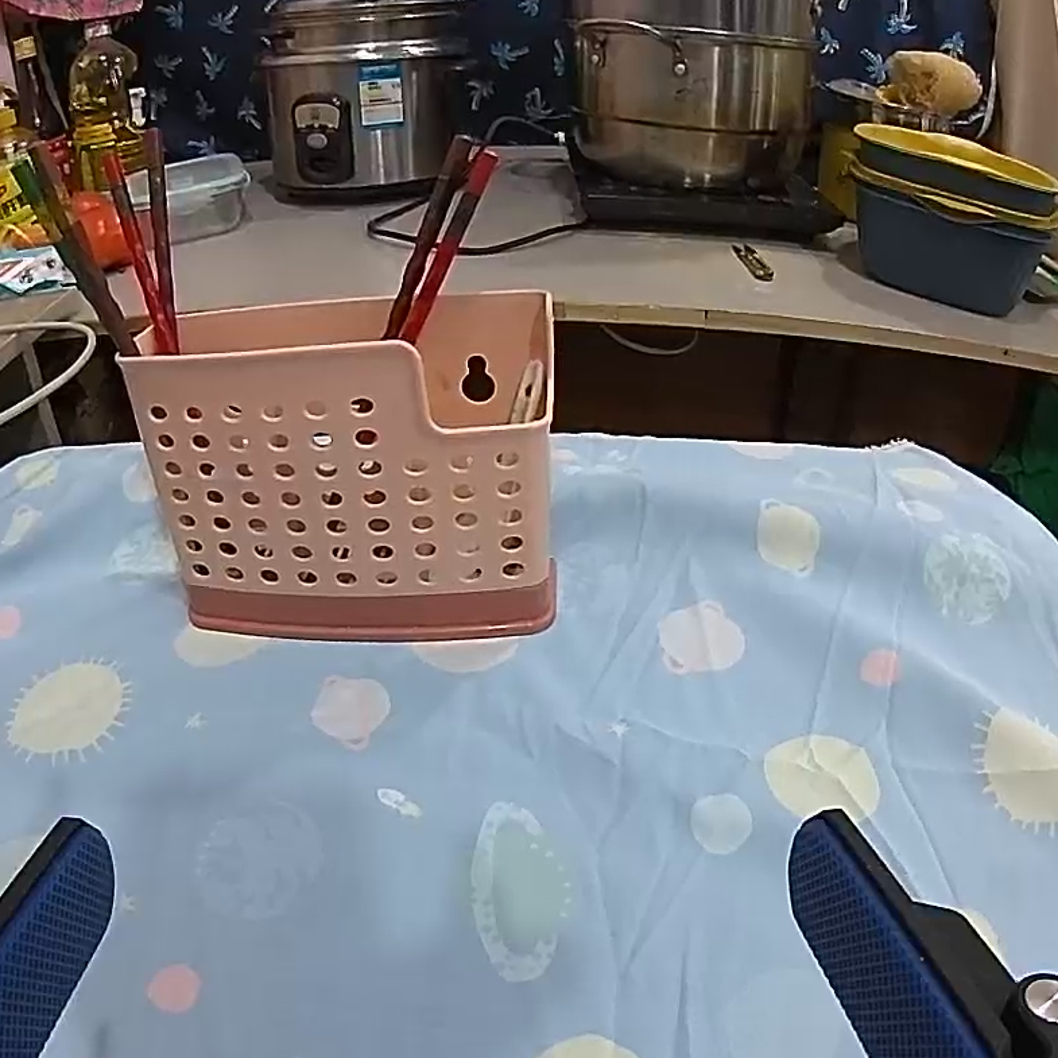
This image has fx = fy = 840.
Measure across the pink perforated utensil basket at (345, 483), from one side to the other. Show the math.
Physical span ~ 15.8 cm
Edges: (333, 301), (349, 638)
Span in the image = sqrt((349 - 333)**2 + (638 - 301)**2) = 337 px
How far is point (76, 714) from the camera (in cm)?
36.5
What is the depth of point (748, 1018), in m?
0.241
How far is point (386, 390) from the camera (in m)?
0.321
